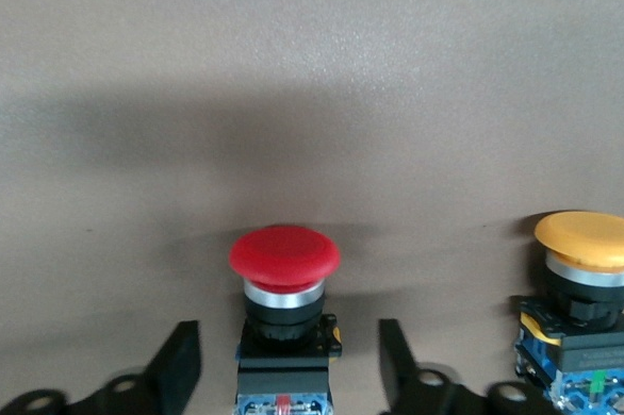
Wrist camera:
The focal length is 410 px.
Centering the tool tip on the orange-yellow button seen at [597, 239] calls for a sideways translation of 11.1 centimetres to the right.
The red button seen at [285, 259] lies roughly 4.3 centimetres from the fingertips.
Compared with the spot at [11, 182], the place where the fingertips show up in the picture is lower.
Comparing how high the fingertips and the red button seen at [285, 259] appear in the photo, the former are lower.
